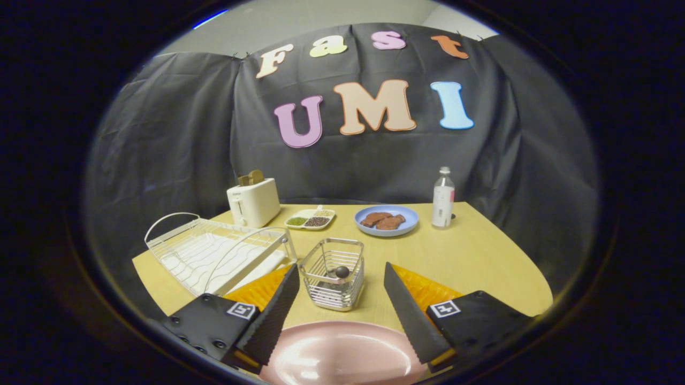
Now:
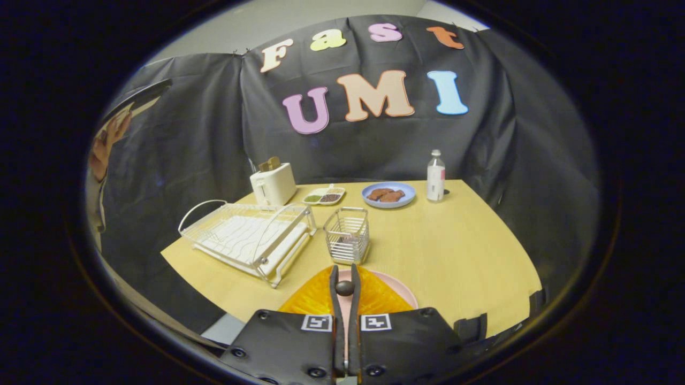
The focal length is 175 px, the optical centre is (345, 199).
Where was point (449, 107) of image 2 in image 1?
[453, 121]
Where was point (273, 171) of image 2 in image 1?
[253, 186]
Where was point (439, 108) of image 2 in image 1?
[442, 122]
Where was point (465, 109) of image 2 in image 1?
[471, 123]
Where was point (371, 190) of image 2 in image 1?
[366, 214]
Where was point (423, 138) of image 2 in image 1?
[424, 156]
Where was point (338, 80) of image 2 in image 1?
[335, 88]
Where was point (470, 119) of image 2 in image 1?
[476, 135]
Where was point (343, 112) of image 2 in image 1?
[338, 124]
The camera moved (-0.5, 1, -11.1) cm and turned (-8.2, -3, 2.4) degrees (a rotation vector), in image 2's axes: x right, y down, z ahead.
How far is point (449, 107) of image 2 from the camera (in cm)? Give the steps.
In image 1: (453, 121)
Lens distortion: too large to triangulate
Depth by eye ≈ 62.8 cm
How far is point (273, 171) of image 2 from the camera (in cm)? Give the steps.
In image 1: (253, 186)
Lens distortion: too large to triangulate
Depth by eye ≈ 66.7 cm
